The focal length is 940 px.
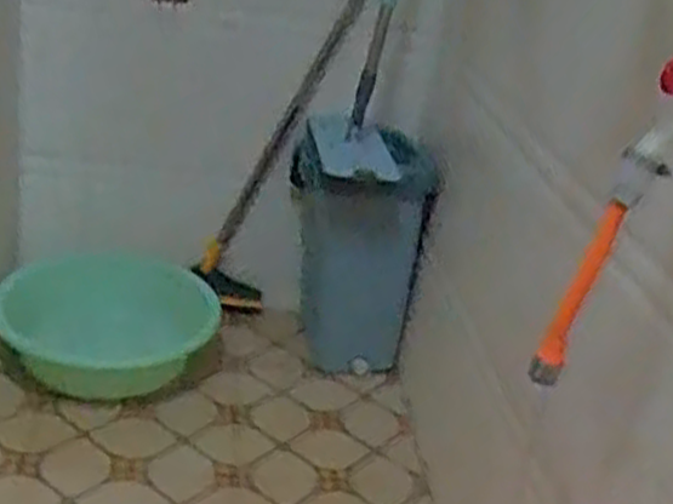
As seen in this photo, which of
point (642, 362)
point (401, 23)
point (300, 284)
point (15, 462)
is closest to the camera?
point (642, 362)

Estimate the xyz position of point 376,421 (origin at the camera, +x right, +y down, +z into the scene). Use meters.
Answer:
(0.064, 0.268, 1.493)

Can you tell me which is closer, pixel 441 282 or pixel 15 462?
pixel 15 462

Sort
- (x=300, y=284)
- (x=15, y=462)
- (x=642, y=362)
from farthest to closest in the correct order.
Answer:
(x=300, y=284) → (x=15, y=462) → (x=642, y=362)

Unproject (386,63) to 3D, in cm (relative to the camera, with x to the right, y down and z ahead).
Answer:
(7.5, -28.6, 142.6)

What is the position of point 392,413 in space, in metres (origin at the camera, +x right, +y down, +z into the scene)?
(0.091, 0.263, 1.531)

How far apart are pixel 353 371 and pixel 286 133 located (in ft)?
1.31

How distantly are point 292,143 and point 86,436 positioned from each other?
54.3cm

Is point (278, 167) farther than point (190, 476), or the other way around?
point (278, 167)

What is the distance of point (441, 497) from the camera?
132.1 cm

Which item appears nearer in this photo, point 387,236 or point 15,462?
point 15,462

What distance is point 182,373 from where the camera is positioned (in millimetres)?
1456

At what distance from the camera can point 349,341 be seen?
5.345 feet

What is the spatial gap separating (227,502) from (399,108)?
2.164ft

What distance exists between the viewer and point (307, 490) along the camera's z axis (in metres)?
1.31

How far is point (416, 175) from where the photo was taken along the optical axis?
4.866ft

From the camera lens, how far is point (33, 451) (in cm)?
131.8

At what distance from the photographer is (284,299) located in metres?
1.62

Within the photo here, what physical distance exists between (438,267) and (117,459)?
56.8 centimetres

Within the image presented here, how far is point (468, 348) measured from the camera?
4.559ft

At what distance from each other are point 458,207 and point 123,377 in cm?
56.8

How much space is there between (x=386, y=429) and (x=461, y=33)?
63.5 cm

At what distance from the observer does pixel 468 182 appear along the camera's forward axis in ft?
4.55
